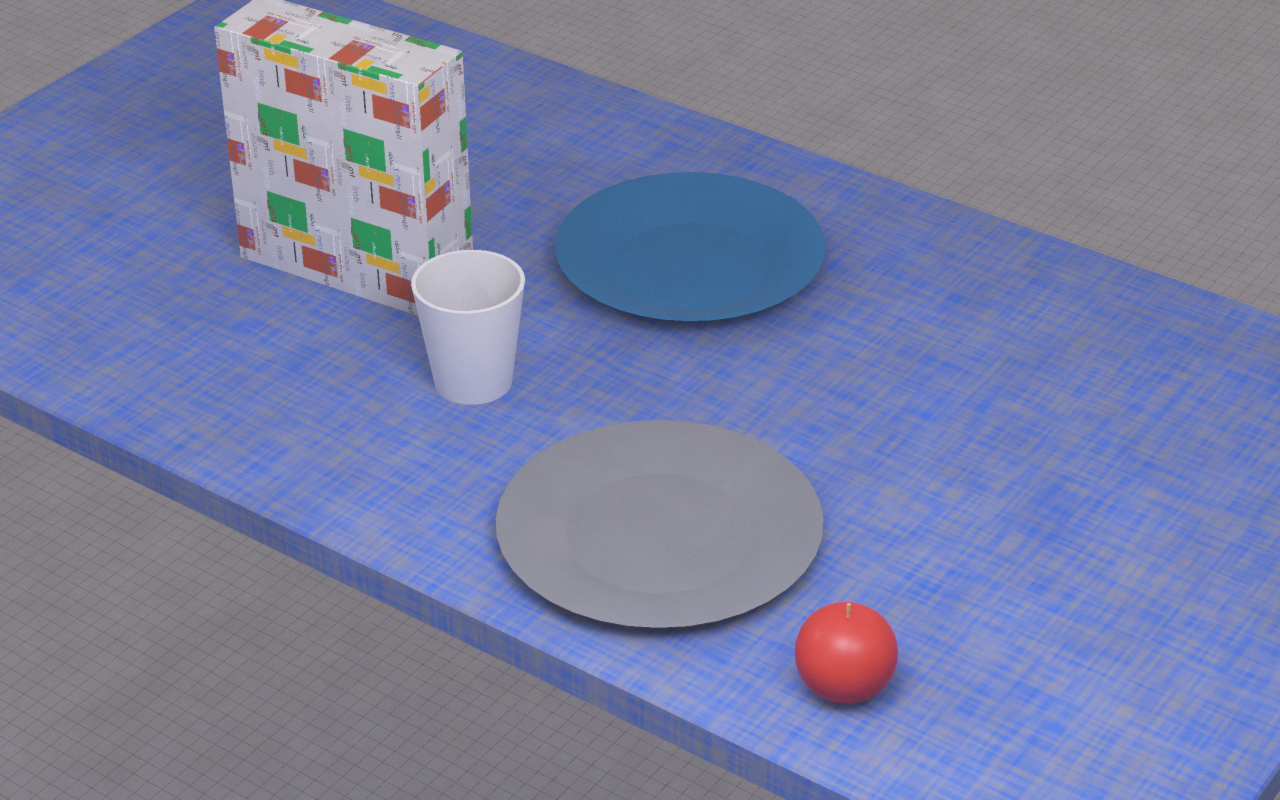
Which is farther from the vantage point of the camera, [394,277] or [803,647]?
[394,277]

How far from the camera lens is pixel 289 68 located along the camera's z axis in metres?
1.925

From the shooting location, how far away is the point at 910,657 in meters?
1.689

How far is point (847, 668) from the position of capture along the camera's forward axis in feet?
5.310

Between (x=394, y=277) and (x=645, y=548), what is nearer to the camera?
(x=645, y=548)

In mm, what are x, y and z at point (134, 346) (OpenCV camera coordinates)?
(-374, -40, 1968)

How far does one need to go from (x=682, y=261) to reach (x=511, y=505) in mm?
333

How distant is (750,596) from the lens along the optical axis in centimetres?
171.7

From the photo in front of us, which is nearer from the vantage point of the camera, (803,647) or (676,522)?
(803,647)

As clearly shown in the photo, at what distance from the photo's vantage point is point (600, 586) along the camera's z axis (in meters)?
1.736

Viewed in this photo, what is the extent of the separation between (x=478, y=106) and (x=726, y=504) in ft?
1.886

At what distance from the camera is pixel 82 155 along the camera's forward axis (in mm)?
2186

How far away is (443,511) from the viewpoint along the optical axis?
1810mm

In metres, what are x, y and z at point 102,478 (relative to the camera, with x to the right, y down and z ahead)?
(-0.643, 0.094, 3.184)

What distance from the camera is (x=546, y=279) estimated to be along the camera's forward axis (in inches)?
80.14

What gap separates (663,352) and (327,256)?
10.60 inches

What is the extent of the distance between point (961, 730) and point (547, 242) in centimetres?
61.1
